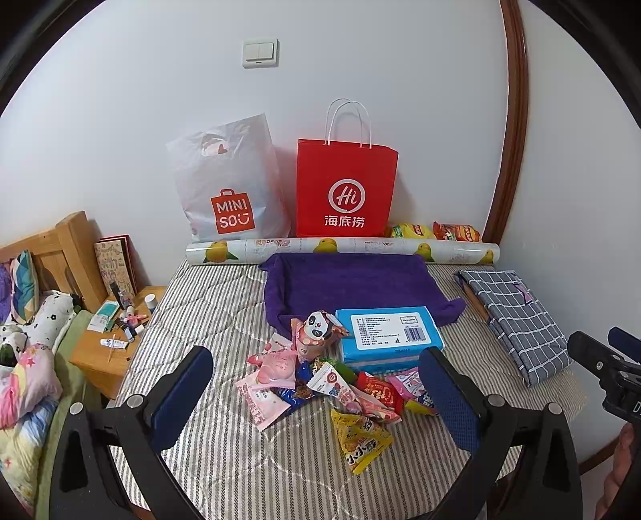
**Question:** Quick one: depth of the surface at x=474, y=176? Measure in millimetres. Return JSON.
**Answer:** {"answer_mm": 636}

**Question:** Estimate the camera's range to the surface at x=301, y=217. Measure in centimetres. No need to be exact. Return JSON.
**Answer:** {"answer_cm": 56}

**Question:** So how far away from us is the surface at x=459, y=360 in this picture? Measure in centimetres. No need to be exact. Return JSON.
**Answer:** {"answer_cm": 36}

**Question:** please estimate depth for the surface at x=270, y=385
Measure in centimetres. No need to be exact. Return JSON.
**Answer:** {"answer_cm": 27}

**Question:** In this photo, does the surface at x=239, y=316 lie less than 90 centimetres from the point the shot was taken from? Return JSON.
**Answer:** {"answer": true}

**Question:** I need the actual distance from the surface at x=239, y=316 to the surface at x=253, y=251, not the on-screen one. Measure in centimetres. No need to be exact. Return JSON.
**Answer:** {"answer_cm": 16}

